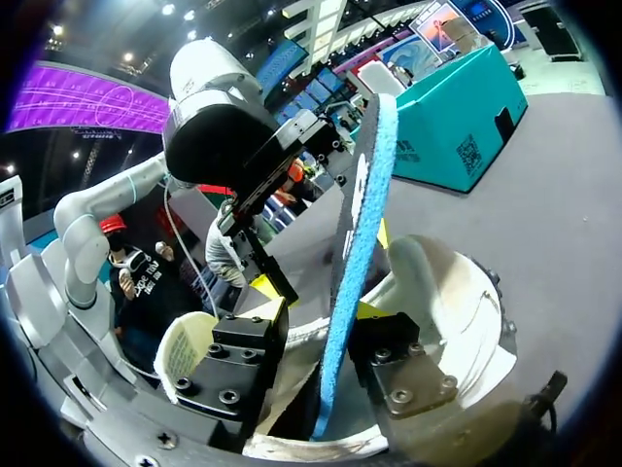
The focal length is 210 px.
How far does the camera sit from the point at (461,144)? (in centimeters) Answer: 20 centimetres, roughly.
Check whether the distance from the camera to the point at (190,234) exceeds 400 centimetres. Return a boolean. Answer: true
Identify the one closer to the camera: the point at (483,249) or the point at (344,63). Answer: The point at (483,249) is closer.
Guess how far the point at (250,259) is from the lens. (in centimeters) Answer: Approximately 17 centimetres.
